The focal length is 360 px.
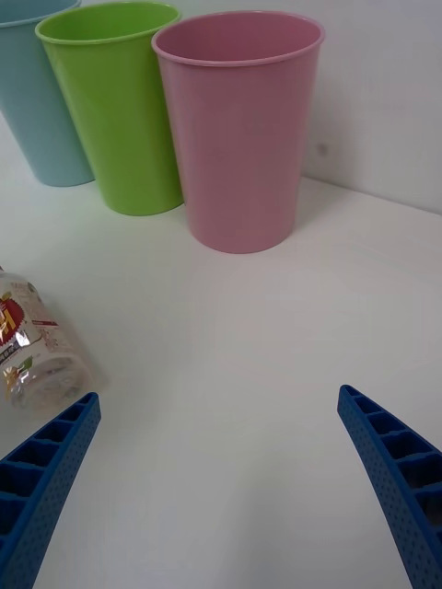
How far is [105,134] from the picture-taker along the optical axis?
17.30 inches

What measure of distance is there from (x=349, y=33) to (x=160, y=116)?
0.789 ft

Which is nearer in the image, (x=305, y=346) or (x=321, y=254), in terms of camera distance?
(x=305, y=346)

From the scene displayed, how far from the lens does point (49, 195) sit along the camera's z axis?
0.583m

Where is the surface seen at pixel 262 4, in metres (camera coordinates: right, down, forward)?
(0.056, -0.362, 0.441)

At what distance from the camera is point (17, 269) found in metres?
0.477

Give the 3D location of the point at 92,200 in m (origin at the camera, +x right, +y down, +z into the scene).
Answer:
(-0.196, -0.153, 0.567)

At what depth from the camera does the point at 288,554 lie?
26.3 centimetres

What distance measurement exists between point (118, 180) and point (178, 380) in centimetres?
29.2

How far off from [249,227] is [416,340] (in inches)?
8.73

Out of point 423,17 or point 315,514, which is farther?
point 423,17

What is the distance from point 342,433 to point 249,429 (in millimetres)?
82

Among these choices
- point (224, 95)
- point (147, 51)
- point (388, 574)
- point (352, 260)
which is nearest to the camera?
point (388, 574)

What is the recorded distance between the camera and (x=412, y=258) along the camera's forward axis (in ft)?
1.474

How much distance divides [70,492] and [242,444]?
0.491 feet

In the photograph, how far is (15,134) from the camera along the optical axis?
0.545 m

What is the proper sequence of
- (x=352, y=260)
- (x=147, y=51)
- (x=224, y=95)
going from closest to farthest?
(x=224, y=95) < (x=147, y=51) < (x=352, y=260)

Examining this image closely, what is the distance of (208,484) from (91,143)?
0.416 m

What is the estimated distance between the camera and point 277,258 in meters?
0.462

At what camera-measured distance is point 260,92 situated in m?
0.318

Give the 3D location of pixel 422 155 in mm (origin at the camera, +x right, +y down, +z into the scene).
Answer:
(266, -184, 465)

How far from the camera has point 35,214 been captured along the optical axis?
0.552 metres

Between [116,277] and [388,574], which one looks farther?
[116,277]
